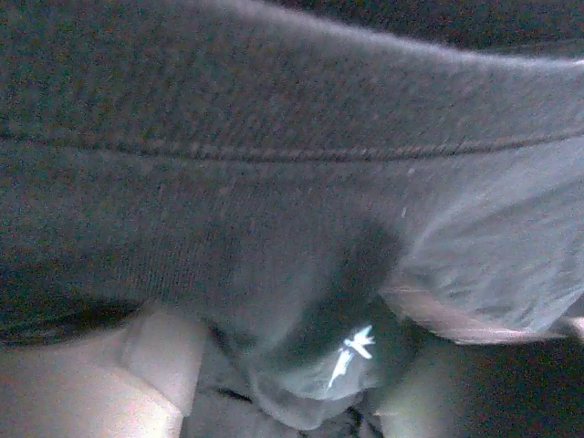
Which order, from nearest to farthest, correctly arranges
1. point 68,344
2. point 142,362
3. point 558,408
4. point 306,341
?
point 558,408
point 68,344
point 142,362
point 306,341

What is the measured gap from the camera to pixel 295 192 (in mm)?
73

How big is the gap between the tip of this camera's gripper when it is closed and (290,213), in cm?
7.7

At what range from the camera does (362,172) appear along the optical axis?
76 mm

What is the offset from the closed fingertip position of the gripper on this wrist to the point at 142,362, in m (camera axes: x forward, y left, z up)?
(-0.076, 0.026, -0.013)

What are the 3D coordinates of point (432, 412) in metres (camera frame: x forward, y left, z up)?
(0.058, -0.023, -0.031)

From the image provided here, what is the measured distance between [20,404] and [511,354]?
0.198 ft

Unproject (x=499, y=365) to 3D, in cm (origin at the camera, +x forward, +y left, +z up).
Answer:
(3.9, -2.3, -1.6)

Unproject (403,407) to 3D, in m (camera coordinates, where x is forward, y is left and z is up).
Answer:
(0.067, -0.021, -0.034)

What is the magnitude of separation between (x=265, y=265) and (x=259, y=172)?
2.2cm

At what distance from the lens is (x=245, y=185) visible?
68 mm

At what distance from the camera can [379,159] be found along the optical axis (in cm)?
7.5

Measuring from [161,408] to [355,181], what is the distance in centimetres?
6.9

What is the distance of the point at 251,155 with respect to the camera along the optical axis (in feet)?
0.216

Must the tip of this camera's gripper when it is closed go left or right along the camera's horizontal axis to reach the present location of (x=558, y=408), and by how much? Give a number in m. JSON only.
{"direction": "right", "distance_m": 0.029}

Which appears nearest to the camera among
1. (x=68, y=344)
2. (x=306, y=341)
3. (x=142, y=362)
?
(x=68, y=344)

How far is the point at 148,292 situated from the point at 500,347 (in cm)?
6.2

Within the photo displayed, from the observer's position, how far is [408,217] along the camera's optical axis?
0.085 metres

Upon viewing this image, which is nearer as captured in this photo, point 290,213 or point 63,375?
point 63,375

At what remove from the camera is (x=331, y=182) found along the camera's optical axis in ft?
0.245

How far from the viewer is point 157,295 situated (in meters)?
0.074

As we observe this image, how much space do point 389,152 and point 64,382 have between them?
7.0 cm

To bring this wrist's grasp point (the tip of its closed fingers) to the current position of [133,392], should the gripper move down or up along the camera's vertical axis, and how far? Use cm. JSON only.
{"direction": "down", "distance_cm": 1.7}

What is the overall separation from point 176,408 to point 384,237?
0.069 meters

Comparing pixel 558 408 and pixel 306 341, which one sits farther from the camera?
pixel 306 341

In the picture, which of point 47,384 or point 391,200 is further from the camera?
point 391,200

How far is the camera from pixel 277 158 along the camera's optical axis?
6.7 cm
